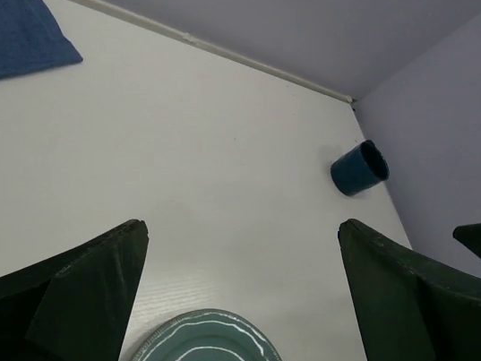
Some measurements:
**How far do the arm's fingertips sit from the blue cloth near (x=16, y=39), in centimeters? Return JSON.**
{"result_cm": 43.2}

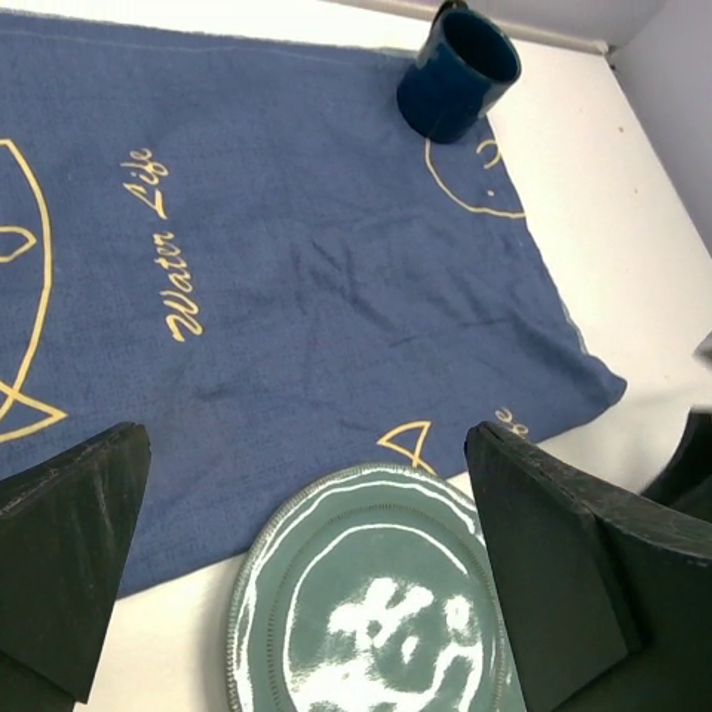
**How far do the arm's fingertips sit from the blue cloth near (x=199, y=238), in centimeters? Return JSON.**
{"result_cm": 28.8}

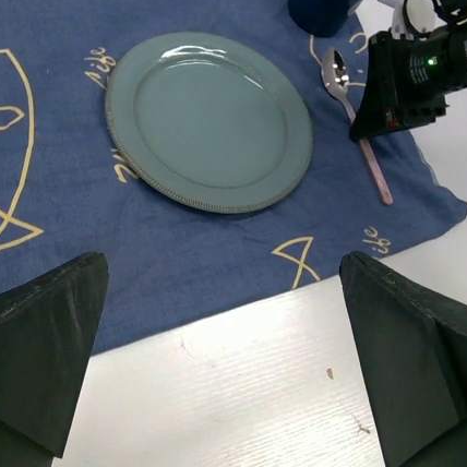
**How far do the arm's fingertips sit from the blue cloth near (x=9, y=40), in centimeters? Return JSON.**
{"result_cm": 38.5}

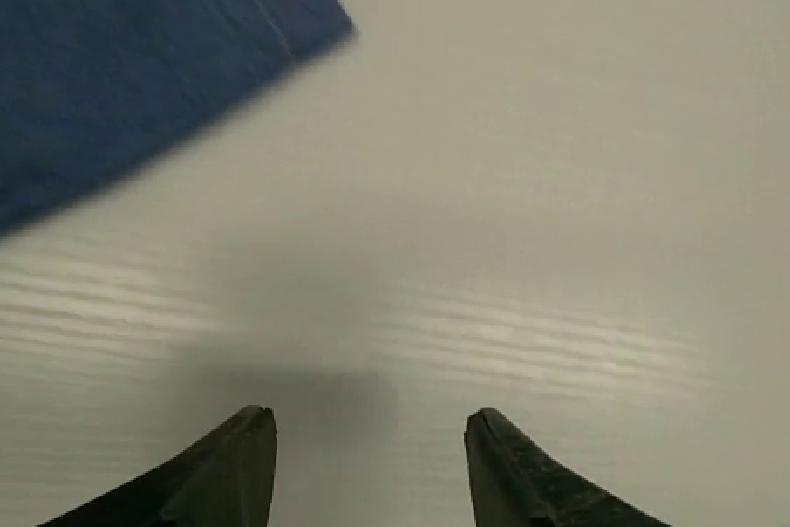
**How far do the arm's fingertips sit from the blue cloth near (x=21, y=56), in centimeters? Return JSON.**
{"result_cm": 11.7}

